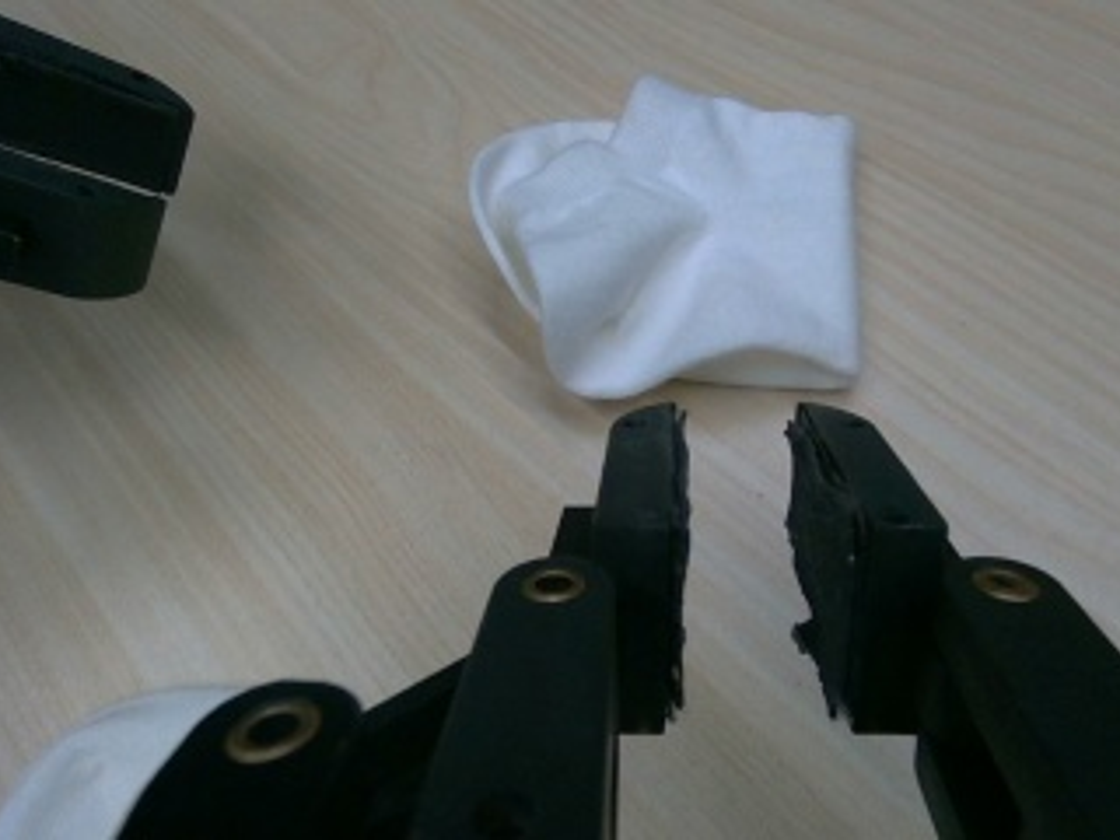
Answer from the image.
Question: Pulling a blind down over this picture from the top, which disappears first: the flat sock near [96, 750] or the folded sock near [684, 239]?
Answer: The folded sock.

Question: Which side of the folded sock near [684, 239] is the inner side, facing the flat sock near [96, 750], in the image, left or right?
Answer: Left.

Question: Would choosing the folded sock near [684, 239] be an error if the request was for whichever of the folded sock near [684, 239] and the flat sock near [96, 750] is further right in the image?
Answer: No.

